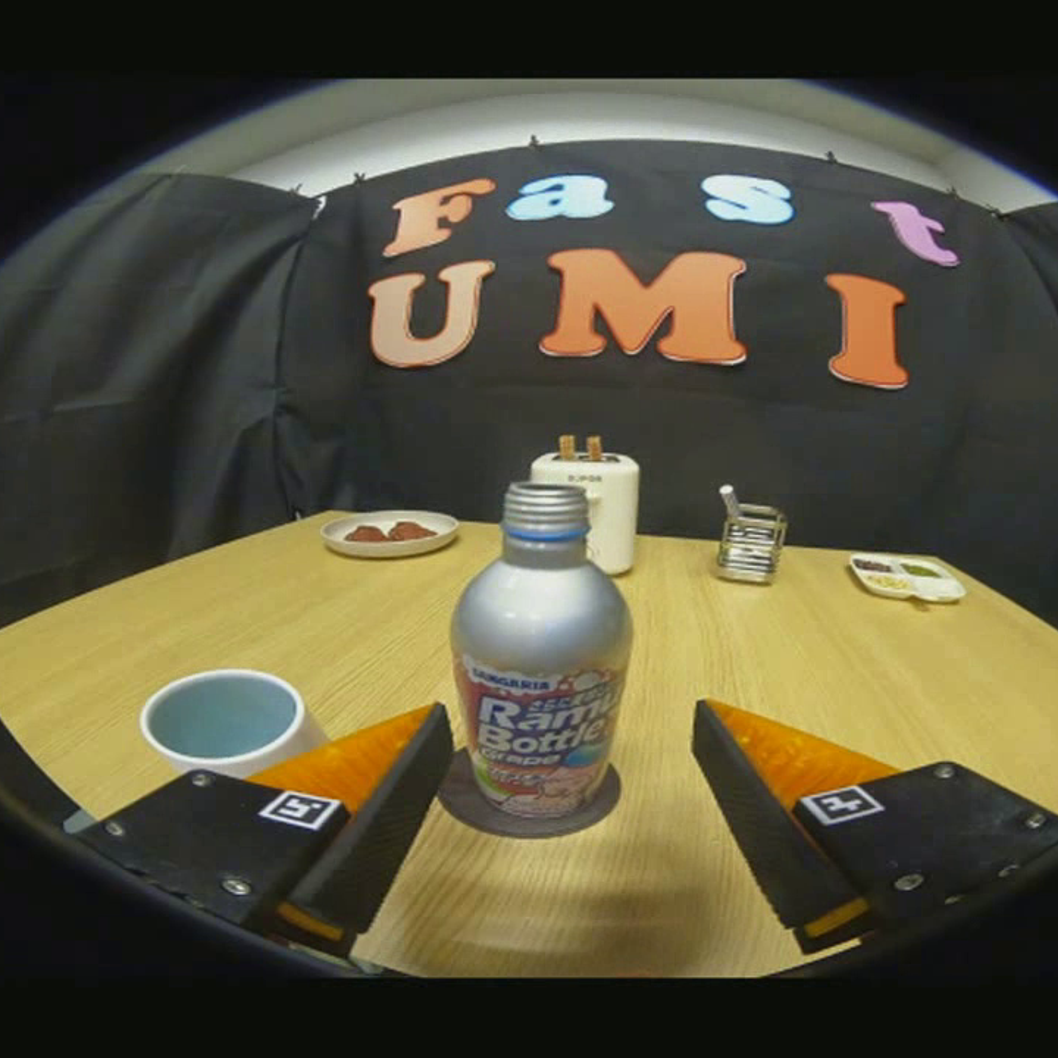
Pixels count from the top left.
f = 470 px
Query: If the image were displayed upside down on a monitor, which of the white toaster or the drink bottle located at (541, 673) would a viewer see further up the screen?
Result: The drink bottle.
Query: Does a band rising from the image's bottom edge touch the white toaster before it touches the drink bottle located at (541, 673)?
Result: No.
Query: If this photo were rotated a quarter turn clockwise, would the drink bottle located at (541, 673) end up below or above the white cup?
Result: Below.
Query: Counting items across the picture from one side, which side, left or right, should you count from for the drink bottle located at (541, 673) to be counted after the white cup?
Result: Left.
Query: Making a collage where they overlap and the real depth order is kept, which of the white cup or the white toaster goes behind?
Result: The white toaster.
